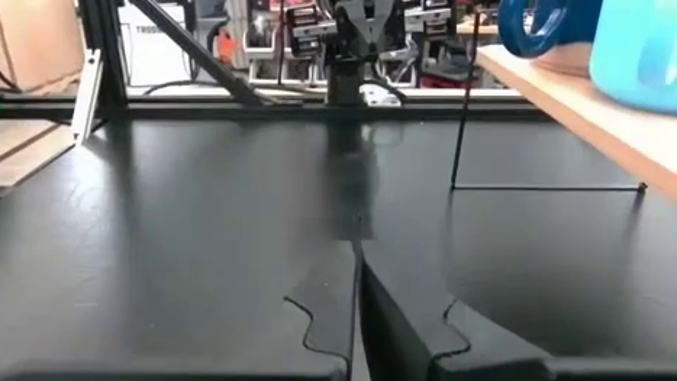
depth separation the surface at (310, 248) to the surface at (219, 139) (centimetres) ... 23
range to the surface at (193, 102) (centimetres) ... 74
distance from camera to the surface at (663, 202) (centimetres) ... 49
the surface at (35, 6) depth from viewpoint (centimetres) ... 363
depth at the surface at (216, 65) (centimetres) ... 68
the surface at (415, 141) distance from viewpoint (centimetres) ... 63
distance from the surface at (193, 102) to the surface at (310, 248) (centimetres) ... 44
